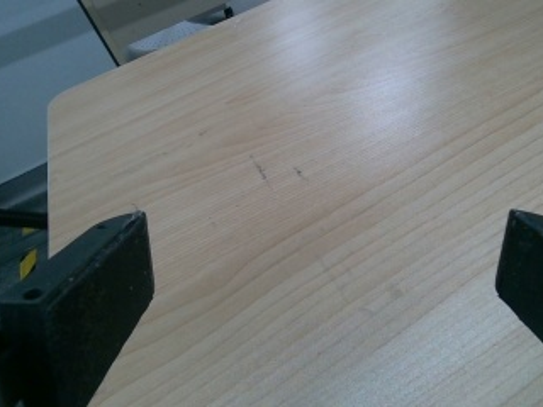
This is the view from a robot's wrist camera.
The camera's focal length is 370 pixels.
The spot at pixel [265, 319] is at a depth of 180 mm.
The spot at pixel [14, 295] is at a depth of 62 mm.
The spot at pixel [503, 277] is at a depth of 86 mm.
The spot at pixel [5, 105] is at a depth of 1189 mm.
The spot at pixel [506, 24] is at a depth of 295 mm.
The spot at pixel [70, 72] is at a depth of 1217 mm.
